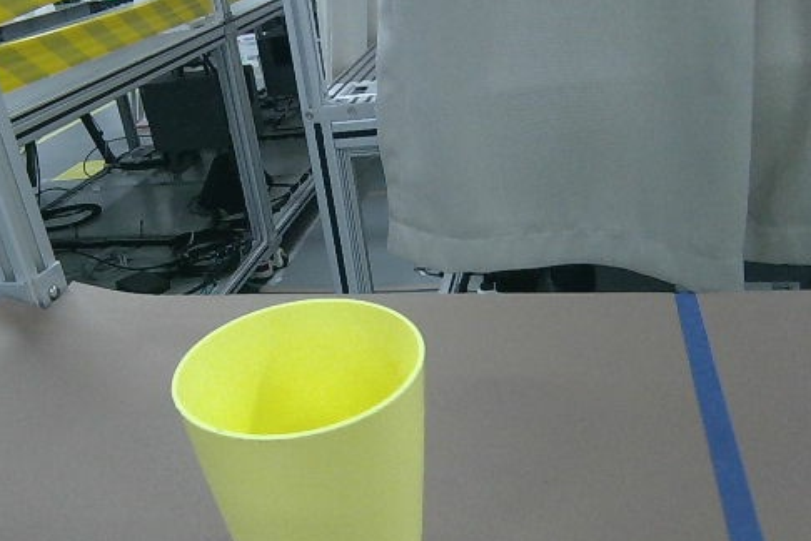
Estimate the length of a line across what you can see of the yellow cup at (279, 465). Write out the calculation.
Real size ≈ 6.9 cm
Opposite edges: (201, 465), (423, 465)
Apparent size = 423 - 201 = 222 px
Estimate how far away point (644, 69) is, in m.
0.868
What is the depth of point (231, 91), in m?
2.248
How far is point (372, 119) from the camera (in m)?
1.007
